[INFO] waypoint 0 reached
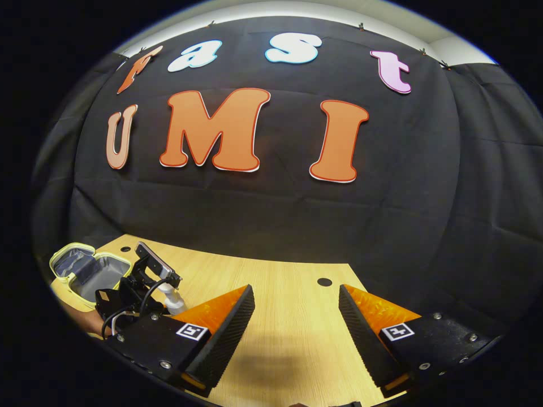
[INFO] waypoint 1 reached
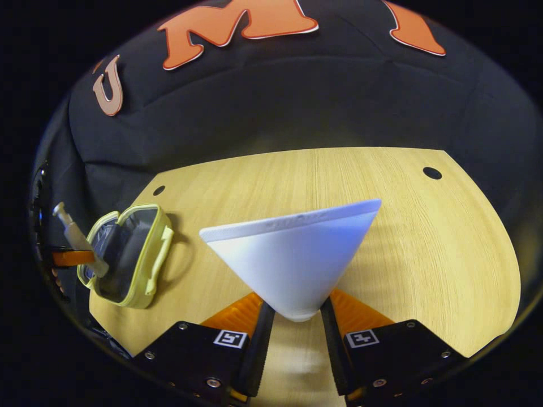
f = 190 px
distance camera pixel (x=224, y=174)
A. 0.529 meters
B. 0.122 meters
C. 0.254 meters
A.
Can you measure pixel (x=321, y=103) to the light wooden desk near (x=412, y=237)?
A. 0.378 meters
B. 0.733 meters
A.
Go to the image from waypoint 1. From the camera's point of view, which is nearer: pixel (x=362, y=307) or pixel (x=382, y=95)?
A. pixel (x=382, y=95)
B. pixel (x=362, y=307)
B.
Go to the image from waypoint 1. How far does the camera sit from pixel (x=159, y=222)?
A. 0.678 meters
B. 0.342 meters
B.
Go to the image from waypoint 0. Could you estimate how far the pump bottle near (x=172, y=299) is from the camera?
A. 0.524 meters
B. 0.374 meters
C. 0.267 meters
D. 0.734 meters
C.
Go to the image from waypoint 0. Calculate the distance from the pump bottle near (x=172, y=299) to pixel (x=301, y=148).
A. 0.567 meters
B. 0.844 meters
A.
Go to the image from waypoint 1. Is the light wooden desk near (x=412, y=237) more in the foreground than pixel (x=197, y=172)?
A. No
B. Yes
B.
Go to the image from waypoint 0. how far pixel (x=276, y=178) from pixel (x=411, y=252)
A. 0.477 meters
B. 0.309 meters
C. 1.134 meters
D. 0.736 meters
D.
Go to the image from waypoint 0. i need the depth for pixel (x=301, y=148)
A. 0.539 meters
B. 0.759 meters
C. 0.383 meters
A.
